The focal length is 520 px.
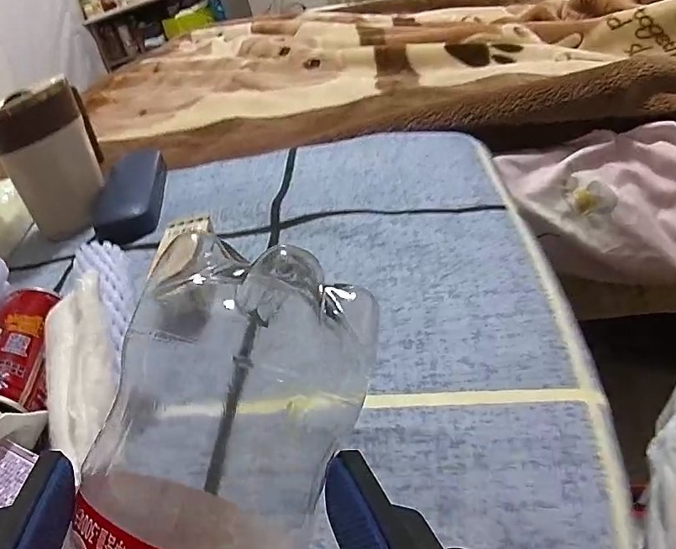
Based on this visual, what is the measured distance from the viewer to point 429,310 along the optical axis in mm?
256

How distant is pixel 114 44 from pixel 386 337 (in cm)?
254.8

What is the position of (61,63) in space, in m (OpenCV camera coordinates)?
(-1.146, -0.983, 1.923)

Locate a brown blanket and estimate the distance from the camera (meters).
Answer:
(543, 62), 0.772 meters

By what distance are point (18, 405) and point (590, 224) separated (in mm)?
518

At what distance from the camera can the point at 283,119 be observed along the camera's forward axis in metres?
0.69

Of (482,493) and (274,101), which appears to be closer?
(482,493)

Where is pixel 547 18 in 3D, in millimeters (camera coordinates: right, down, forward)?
(473, -532, 934)

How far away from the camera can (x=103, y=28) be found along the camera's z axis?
217.5 cm

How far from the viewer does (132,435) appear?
0.301 ft

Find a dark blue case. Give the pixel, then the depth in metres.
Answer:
(129,192), 0.401 metres

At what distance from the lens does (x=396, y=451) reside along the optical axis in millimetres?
192

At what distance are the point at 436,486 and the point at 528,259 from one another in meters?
0.15

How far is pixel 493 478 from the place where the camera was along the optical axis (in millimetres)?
176

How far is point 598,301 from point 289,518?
55.1 cm

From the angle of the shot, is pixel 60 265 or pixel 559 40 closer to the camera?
pixel 60 265

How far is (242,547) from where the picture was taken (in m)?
0.09

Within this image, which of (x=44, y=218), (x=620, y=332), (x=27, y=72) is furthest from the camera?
(x=27, y=72)

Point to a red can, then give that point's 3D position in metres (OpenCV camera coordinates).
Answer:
(15, 347), at (-0.154, 0.033, 0.213)

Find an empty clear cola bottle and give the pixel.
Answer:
(206, 473)

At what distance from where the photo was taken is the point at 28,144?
35.8 cm
